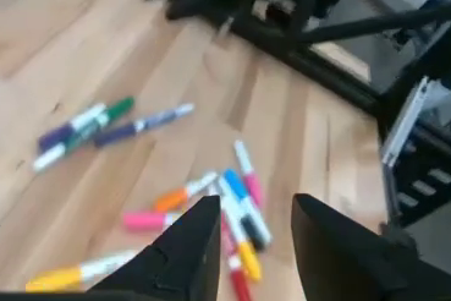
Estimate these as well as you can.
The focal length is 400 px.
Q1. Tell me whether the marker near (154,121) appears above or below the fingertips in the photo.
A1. above

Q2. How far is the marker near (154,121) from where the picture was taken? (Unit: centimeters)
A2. 43 centimetres

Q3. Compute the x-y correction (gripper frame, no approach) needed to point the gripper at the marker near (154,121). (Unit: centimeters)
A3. 9 centimetres to the left; 7 centimetres down

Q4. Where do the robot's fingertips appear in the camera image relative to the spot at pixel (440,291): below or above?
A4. above

